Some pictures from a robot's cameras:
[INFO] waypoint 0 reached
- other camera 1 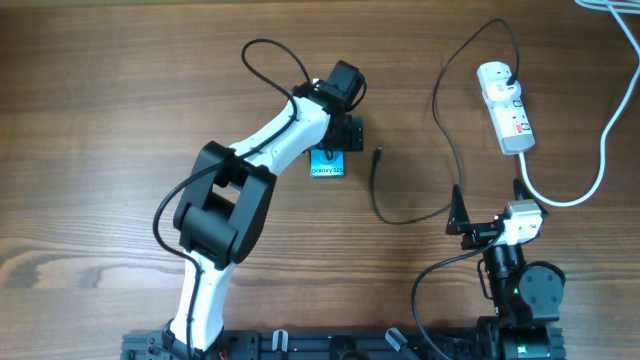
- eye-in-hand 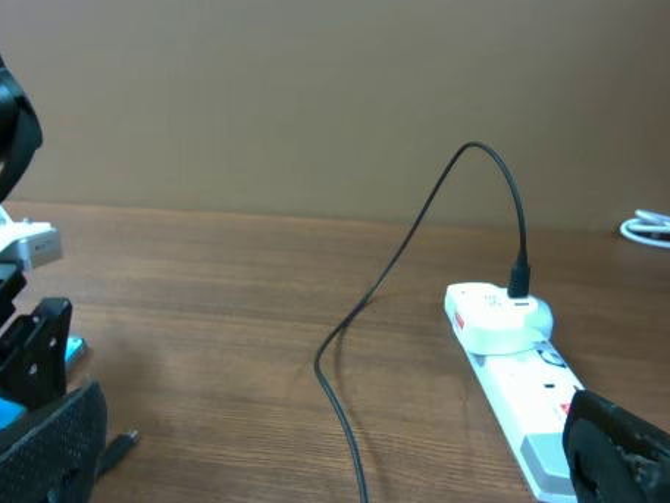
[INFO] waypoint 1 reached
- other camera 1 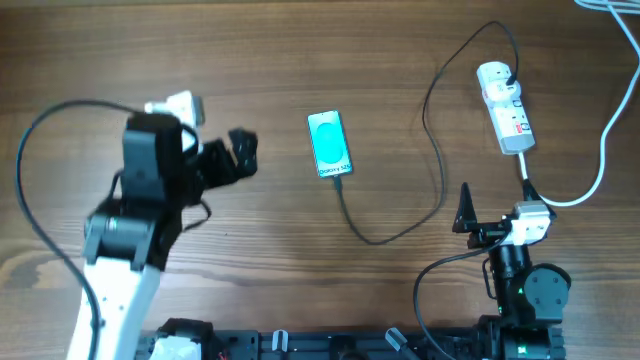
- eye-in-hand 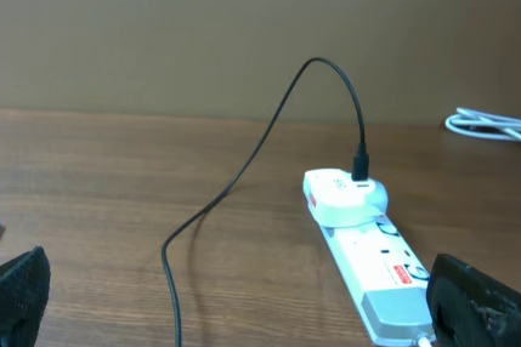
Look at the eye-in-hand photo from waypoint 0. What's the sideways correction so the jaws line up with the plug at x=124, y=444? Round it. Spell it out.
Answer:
Left: five inches.
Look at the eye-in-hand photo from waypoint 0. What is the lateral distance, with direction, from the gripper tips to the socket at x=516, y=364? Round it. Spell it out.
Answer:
Right: five inches.
